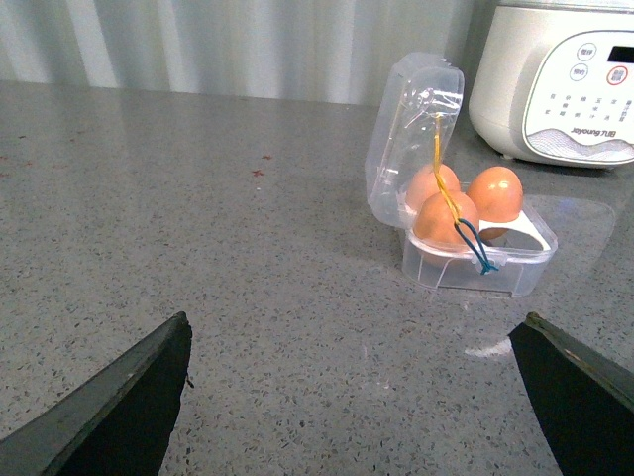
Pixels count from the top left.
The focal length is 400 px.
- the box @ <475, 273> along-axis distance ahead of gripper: 13.7 centimeters
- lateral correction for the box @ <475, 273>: Right
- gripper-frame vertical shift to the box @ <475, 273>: 7.7 centimeters down
